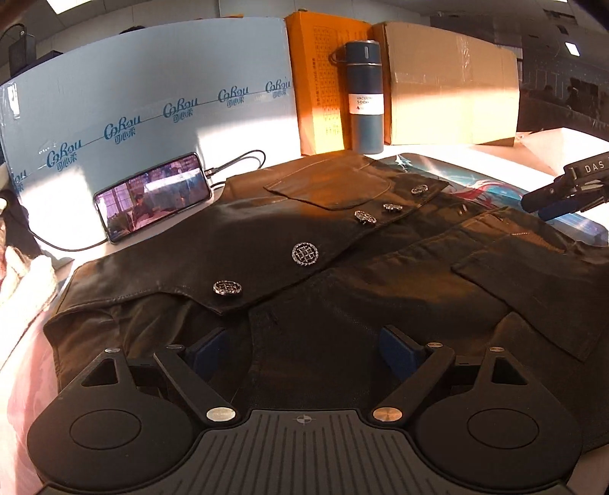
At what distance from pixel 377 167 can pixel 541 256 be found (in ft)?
0.83

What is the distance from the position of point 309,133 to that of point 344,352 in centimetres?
43.6

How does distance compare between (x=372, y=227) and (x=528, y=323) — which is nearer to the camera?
(x=528, y=323)

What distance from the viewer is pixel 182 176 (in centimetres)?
35.9

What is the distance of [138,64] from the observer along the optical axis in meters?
0.26

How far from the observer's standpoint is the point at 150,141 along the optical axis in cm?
31.9

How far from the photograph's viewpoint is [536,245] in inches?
7.94

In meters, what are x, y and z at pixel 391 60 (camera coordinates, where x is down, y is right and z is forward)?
(-0.399, 0.169, 0.441)

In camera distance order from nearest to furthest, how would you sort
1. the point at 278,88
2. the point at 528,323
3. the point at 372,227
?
the point at 528,323 → the point at 372,227 → the point at 278,88

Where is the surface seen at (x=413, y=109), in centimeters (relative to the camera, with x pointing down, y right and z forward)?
(-32.0, 22.8, 50.7)

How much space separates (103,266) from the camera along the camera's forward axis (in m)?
0.25

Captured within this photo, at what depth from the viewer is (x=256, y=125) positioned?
1.386 ft

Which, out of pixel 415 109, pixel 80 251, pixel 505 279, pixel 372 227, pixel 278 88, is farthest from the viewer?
pixel 415 109

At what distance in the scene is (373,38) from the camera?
1.480 feet

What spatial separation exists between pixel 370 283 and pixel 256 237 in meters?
0.10

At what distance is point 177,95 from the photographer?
0.32 m

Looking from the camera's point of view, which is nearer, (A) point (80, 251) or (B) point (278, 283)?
(B) point (278, 283)

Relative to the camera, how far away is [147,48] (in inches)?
9.96

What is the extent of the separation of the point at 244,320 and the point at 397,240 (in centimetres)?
14.1

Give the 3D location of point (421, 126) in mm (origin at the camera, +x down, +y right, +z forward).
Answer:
(-294, 251, 533)

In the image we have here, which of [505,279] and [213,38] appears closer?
[505,279]

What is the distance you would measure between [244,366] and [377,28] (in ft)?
2.06

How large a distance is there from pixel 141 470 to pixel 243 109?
457mm
